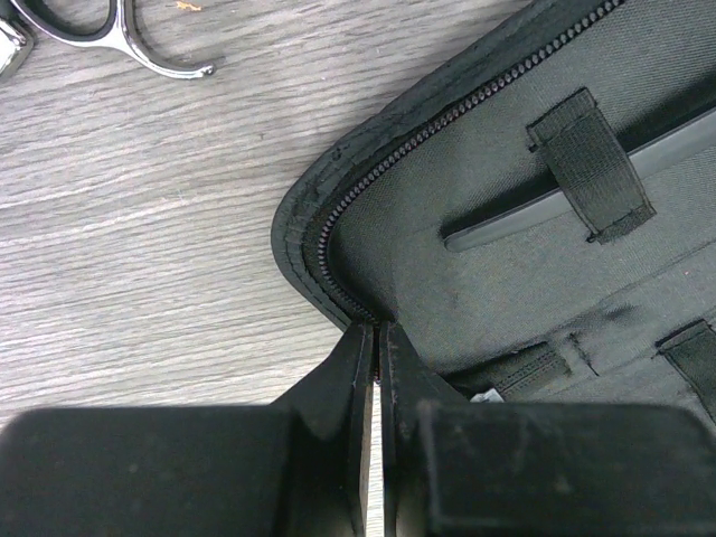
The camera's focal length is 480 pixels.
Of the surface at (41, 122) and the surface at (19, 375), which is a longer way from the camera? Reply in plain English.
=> Between the surface at (19, 375) and the surface at (41, 122), the one that lies farther from the camera is the surface at (19, 375).
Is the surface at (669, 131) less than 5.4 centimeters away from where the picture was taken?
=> No
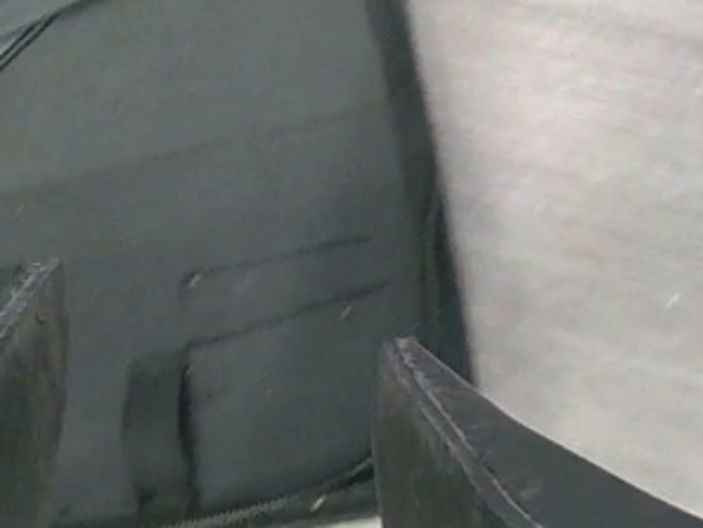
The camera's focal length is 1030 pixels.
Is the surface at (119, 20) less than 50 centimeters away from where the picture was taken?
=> Yes
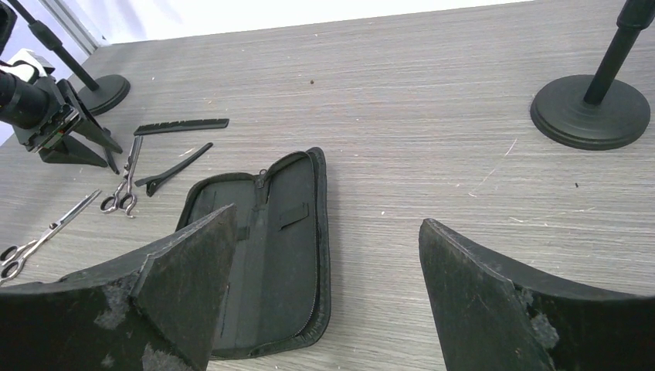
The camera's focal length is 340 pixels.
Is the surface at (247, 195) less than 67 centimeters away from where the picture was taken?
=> Yes
